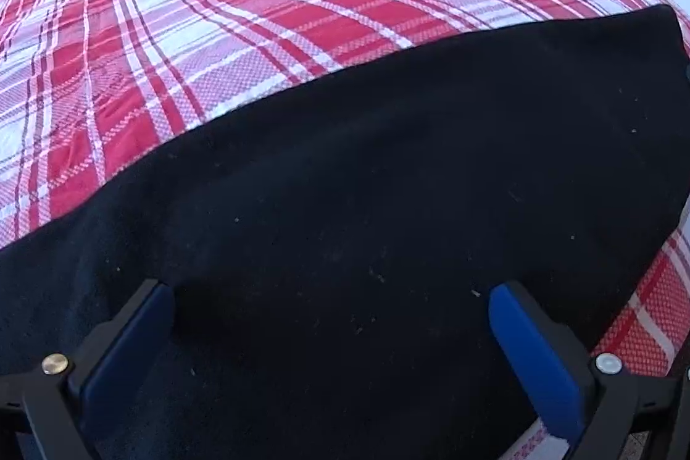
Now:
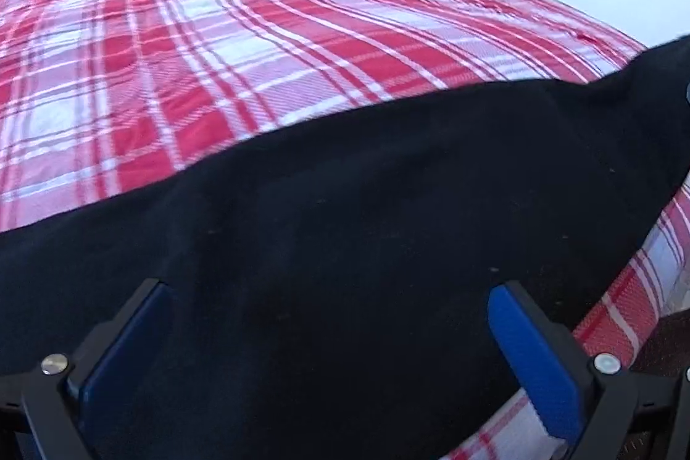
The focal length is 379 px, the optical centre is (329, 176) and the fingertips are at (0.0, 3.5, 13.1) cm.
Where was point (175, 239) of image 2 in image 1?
[84, 278]
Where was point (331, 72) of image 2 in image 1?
[271, 47]
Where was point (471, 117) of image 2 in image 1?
[445, 77]
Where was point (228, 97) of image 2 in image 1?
[159, 95]
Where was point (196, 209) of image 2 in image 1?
[105, 237]
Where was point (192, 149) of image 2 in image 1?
[117, 163]
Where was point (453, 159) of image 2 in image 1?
[419, 135]
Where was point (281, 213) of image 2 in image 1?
[194, 232]
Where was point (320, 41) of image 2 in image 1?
[267, 14]
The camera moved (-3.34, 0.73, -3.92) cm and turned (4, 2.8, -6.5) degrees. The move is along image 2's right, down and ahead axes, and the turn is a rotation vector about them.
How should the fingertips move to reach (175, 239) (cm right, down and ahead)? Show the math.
In image 1: (84, 278)
Lens distortion: too large to triangulate
Depth ≈ 14.3 cm
Right of the camera ≈ -6.2 cm
Down from the camera ≈ 2.5 cm
Offset = (right, down, depth) - fingertips = (-6.2, 2.5, 14.3) - (0.0, 3.5, 13.1) = (-6.2, -1.0, 1.2) cm
Is that point where the fingertips would close? no
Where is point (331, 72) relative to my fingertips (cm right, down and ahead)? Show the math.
In image 1: (271, 47)
Lens distortion: small
Corrected for the turn = (271, 47) rotated by (-4, -2.8, 6.5) degrees = (267, 68)
Disparity in x = 267 - 331 = -64 px
Pixels from centre = 267 - 329 = -62 px
Depth = (focal length × move right - pixels from centre × move ahead) / disparity = (379 × (-3.34) - (-62) × (-3.92)) / (-64) = (-1265.86 - 243.04) / (-64) = -1508.9 / (-64) = 23.6 cm
Right of the camera ≈ 0.1 cm
Down from the camera ≈ -6.7 cm
Offset = (right, down, depth) - fingertips = (0.1, -6.7, 23.6) - (0.0, 3.5, 13.1) = (0.1, -10.2, 10.5) cm
Is that point where the fingertips would close? no
